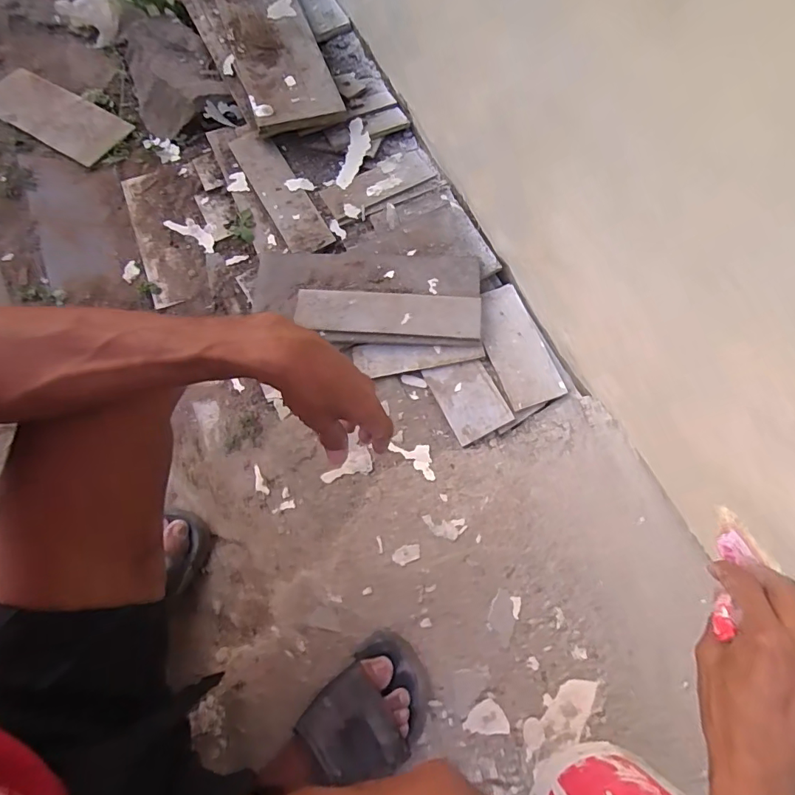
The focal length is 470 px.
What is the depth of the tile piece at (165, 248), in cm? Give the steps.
Edges: (154, 169), (187, 304)
Physical size: about 24.4 cm
Size in the image = sqrt((187 - 154)^2 + (304 - 169)^2) = 139 px
Distance = focal length * physical size / size in the image = 470 * 24.4 / 139 = 82.5 cm
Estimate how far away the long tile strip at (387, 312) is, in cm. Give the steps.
Edges: (293, 316), (481, 322)
Physical size: about 28.5 cm
Size in the image = sqrt((481 - 293)^2 + (322 - 316)^2) = 188 px
Distance = focal length * physical size / size in the image = 470 * 28.5 / 188 = 71.2 cm
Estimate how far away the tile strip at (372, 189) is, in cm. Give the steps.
Edges: (328, 209), (430, 160)
Physical size: about 20.0 cm
Size in the image = sqrt((430 - 328)^2 + (209 - 160)^2) = 113 px
Distance = focal length * physical size / size in the image = 470 * 20.0 / 113 = 83.2 cm
